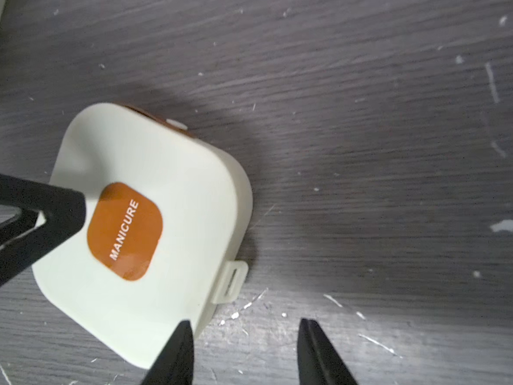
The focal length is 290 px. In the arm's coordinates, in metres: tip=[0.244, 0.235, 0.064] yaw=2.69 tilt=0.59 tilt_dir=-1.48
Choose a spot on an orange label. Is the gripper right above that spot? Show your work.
Orange label: pixel (125, 231)
Where the gripper would land: (295, 276)
Error right in the image ≈ -0.074 m
Error up in the image ≈ 0.023 m
Image right, in the arm's axes = (cos(yaw), sin(yaw)) = (cos(2.69), sin(2.69)) = (-0.900, 0.436)
Image up, in the arm's axes = (-sin(yaw), cos(yaw)) = (-0.436, -0.900)
Move = error right × image right + error up × image up = -0.074 × (-0.900, 0.436) + 0.023 × (-0.436, -0.900) = (0.057, -0.053) m
Target = tip + move = (0.244, 0.235) + (0.057, -0.053) = (0.301, 0.182) m
Length of the move = √(0.057² + (-0.053)²) = 0.078 m
Lined up (within 0.02 m)? 0.078 ≥ 0.02, so no
